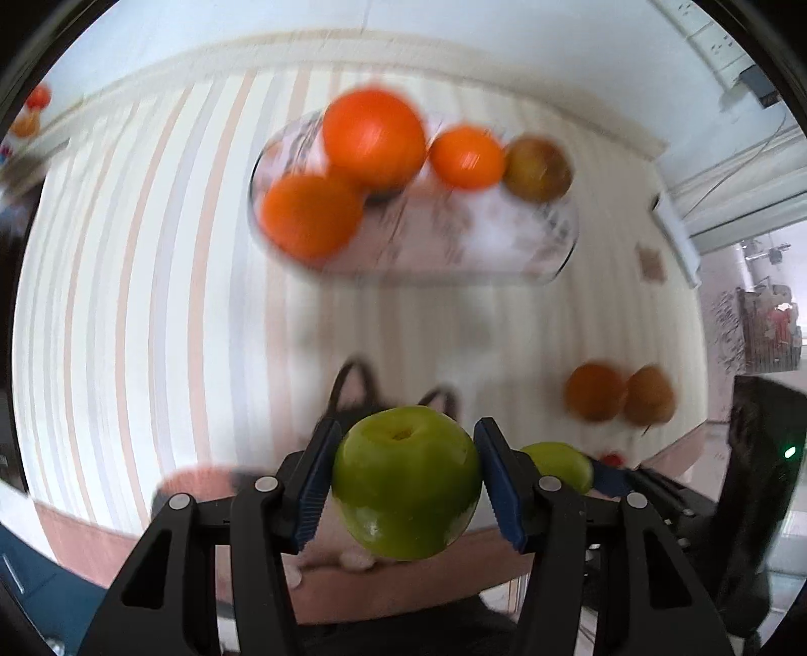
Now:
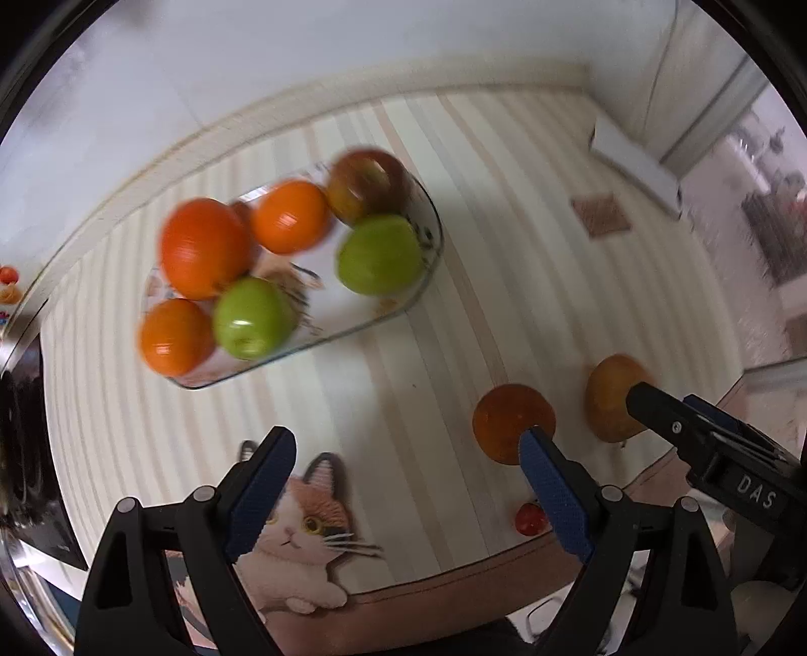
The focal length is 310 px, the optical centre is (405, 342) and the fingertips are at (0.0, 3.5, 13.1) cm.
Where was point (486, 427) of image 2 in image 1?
[585, 389]
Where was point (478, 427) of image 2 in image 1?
[572, 387]
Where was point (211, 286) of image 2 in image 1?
[389, 181]
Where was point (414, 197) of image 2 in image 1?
[565, 196]
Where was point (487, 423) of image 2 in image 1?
[588, 385]
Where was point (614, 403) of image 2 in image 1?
[651, 399]
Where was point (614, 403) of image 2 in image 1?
[652, 399]
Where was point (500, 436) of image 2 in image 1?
[596, 396]
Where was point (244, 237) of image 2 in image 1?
[423, 152]
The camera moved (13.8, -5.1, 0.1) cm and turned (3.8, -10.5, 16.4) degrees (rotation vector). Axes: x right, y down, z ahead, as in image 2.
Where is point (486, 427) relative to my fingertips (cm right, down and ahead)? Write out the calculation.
In image 1: (585, 389)
Lens distortion: too large to triangulate
Depth by eye ≈ 18.4 cm
Right of the camera ≈ 5.1 cm
Down from the camera ≈ 5.3 cm
Offset = (right, down, depth) − fingertips = (5.1, 5.3, 18.4) − (0.0, 3.5, 13.1) = (5.1, 1.8, 5.3) cm
Between the fingers? no
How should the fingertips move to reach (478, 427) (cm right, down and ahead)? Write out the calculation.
In image 1: (572, 387)
Lens distortion: too large to triangulate
Depth by eye ≈ 19.0 cm
Right of the camera ≈ 4.7 cm
Down from the camera ≈ 5.5 cm
Offset = (right, down, depth) − fingertips = (4.7, 5.5, 19.0) − (0.0, 3.5, 13.1) = (4.7, 2.0, 5.9) cm
Between the fingers? no
